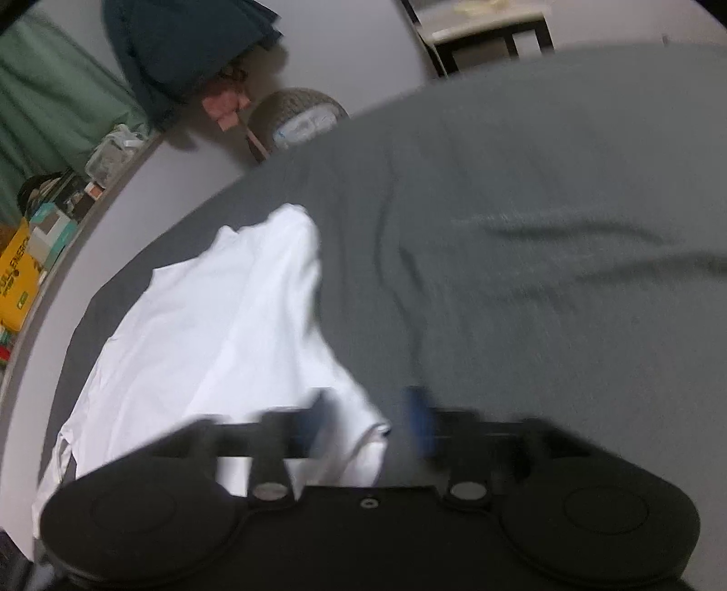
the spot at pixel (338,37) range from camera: 44.9 inches
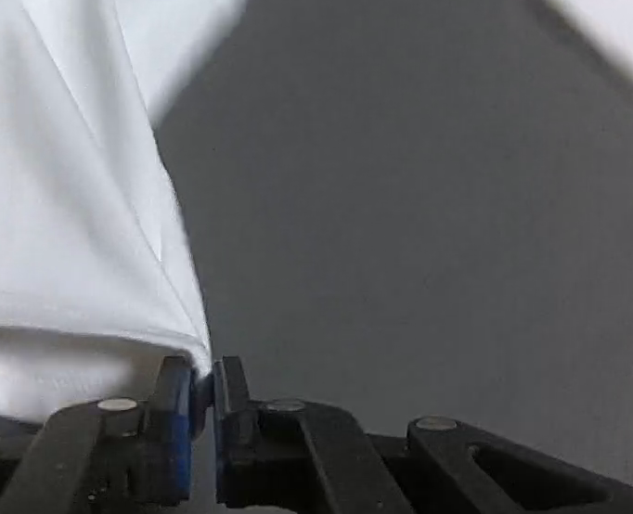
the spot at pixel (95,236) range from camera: 6.1 inches
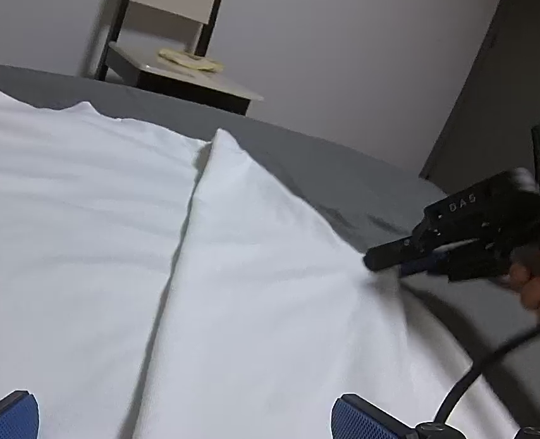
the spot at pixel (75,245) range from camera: 9.5 inches
